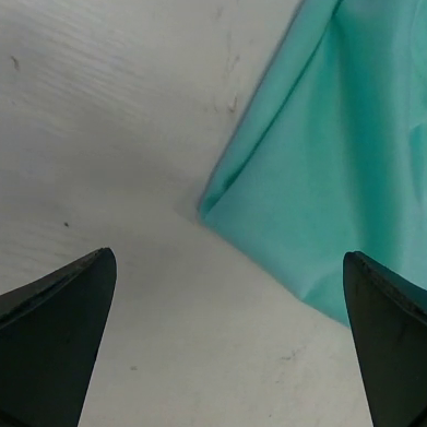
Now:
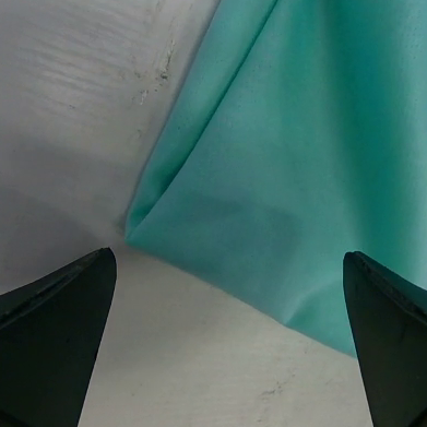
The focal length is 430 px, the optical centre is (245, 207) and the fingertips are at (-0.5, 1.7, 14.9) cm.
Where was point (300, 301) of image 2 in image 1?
[314, 282]
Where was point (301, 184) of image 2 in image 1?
[319, 192]
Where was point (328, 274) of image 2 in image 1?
[335, 262]
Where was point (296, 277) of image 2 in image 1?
[312, 262]
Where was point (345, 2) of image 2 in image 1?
[354, 68]
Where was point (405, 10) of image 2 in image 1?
[394, 74]
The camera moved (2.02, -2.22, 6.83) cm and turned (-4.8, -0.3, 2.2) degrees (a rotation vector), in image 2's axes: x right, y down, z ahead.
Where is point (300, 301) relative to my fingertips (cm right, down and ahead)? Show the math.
Same point in image 1: (314, 282)
Lens distortion: small
Without the rotation = (314, 282) rotated by (4.8, 0.3, -2.2) degrees = (318, 243)
Disparity in y = 243 - 301 = -58 px
Pixels from centre = 243 - 207 = 36 px
Depth = (focal length * move down - pixels from centre * move ahead) / disparity = (430 * (-2.22) - 36 * 6.83) / (-58) = (-954.6 - 245.88) / (-58) = -1200.48 / (-58) = 20.7 cm
Right of the camera = (x - centre x) * depth / focal length = (300 - 245) * 20.7 / 430 = 2.6 cm
Down from the camera = (y - centre y) * depth / focal length = (301 - 207) * 20.7 / 430 = 4.5 cm
From the fingertips = (right, down, depth) - fingertips = (2.6, 4.5, 20.7) - (-0.5, 1.7, 14.9) = (3.1, 2.8, 5.8) cm
Between the fingers? no
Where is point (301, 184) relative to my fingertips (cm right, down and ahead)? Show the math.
Same point in image 1: (319, 192)
Lens distortion: small
Without the rotation = (319, 192) rotated by (4.8, 0.3, -2.2) degrees = (320, 153)
Disparity in y = 153 - 184 = -31 px
Pixels from centre = 153 - 207 = -54 px
Depth = (focal length * move down - pixels from centre * move ahead) / disparity = (430 * (-2.22) - (-54) * 6.83) / (-31) = (-954.6 - (-368.82)) / (-31) = -585.78 / (-31) = 18.9 cm
Right of the camera = (x - centre x) * depth / focal length = (301 - 245) * 18.9 / 430 = 2.5 cm
Down from the camera = (y - centre y) * depth / focal length = (184 - 207) * 18.9 / 430 = -1.0 cm
From the fingertips = (right, down, depth) - fingertips = (2.5, -1.0, 18.9) - (-0.5, 1.7, 14.9) = (3.0, -2.7, 4.0) cm
Between the fingers? no
